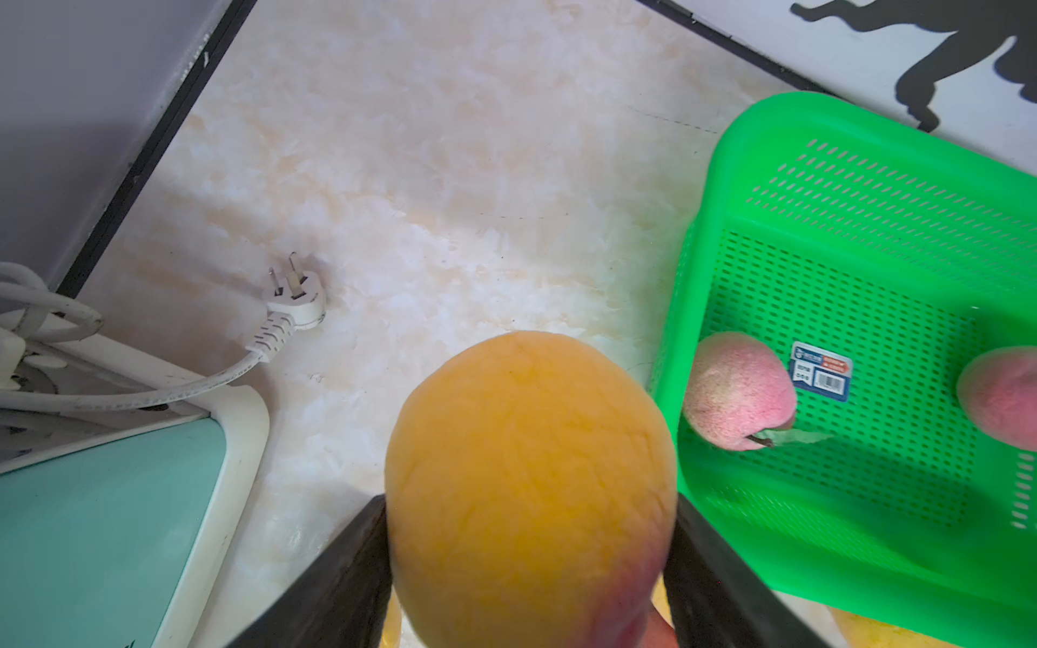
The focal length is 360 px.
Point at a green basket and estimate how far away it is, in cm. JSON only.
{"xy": [862, 241], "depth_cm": 29.4}
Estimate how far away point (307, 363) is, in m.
0.267
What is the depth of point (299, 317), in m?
0.241
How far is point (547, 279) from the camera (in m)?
0.289
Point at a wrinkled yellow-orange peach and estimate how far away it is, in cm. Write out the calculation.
Location: (531, 462)
Endpoints: (385, 490), (675, 490)
Size in the image = 675 - 385 = 290 px
Real size ≈ 6.2 cm
Depth = focal length * real size / size in the image = 360 * 6.2 / 290 = 7.7 cm
